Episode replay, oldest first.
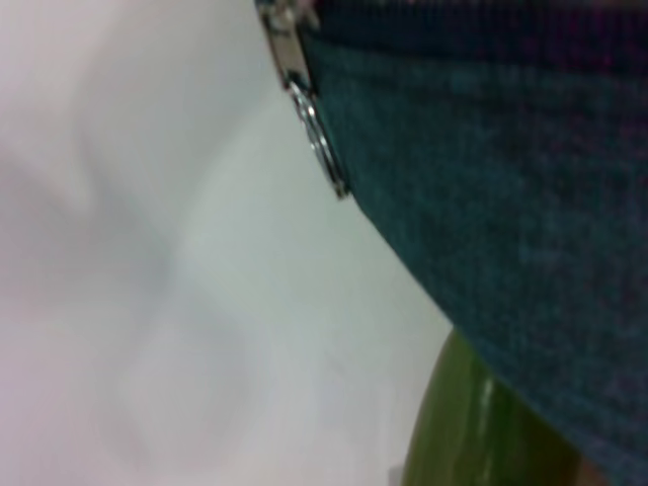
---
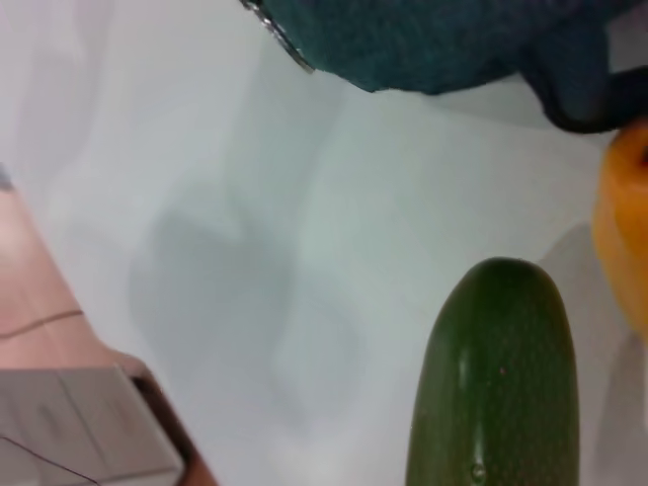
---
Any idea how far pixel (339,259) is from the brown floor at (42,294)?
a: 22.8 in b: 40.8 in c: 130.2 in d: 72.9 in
d
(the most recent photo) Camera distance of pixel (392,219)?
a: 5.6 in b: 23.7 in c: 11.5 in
c
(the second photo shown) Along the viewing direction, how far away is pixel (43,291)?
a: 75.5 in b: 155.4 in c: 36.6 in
a
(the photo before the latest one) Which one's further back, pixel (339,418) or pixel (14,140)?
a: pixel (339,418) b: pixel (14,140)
b
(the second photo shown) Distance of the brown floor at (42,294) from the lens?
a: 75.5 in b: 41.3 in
a
